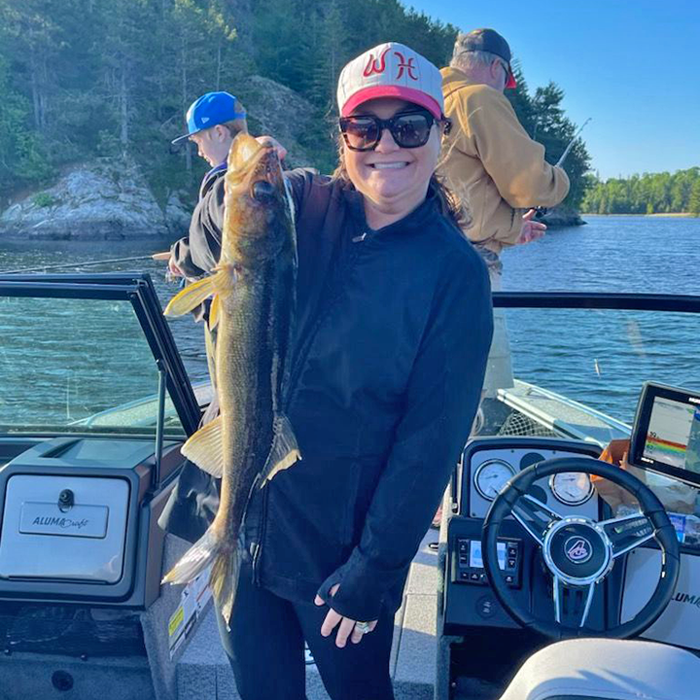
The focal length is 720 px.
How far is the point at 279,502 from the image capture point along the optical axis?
185cm

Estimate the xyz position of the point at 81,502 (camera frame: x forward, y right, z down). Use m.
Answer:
(2.55, -0.95, 0.54)

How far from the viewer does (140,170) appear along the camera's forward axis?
194 feet

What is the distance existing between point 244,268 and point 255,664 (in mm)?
1107

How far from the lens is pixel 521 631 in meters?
2.43

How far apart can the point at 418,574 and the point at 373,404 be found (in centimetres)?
193

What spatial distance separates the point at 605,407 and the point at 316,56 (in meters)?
81.2

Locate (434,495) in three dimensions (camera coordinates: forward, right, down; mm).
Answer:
(1735, 203, 351)

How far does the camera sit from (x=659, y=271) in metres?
29.5

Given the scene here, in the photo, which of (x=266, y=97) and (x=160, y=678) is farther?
(x=266, y=97)

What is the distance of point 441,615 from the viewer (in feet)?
8.21

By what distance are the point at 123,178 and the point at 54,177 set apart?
18.8 feet

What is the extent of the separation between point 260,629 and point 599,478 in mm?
1313

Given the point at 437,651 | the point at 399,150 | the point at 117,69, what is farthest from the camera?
the point at 117,69

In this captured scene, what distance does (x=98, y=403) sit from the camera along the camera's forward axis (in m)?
3.10

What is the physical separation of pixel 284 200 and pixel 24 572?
1694 millimetres

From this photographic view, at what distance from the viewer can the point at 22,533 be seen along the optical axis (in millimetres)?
2527

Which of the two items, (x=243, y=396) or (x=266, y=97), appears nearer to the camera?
(x=243, y=396)

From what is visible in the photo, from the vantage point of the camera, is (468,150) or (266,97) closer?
(468,150)

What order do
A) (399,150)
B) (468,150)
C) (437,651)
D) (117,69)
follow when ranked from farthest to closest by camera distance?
(117,69) → (468,150) → (437,651) → (399,150)

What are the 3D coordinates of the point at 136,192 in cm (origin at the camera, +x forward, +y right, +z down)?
(5603, -1662, -1230)

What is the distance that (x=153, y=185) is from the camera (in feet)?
194

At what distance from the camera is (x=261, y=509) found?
187 centimetres
